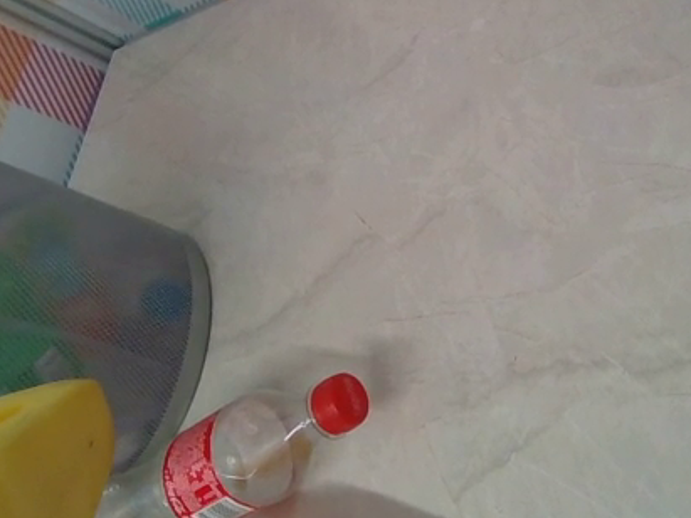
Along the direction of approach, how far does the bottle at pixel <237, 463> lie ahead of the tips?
18.7 centimeters
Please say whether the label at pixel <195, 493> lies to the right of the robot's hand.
no
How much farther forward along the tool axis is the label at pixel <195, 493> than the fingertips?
18.0 centimeters
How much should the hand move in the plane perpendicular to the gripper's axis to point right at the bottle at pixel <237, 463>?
10.9 centimeters to the left / 23.9 centimeters down
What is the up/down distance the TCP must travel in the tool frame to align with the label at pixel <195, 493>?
25.6 centimeters down
